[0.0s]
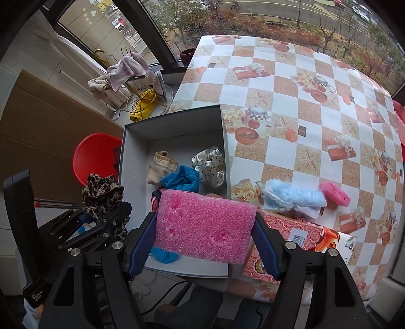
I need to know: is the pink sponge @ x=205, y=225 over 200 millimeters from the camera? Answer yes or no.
no
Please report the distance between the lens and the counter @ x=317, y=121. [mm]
289 millimeters
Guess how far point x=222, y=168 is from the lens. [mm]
300 millimeters
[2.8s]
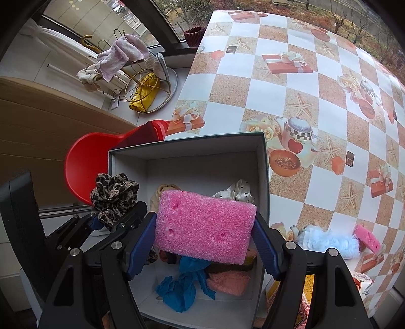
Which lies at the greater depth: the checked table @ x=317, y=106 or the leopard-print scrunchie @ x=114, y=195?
the checked table
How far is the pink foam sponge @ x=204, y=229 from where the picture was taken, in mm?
104 millimeters
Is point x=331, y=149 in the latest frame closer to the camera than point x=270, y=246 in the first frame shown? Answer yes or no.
no
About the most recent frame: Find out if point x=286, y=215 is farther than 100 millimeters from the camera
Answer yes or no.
yes
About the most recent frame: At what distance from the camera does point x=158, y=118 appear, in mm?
939 millimeters
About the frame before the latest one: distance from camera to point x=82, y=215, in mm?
155 millimeters
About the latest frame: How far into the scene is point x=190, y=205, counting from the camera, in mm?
106 millimeters
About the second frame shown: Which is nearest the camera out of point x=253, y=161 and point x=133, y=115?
point x=253, y=161
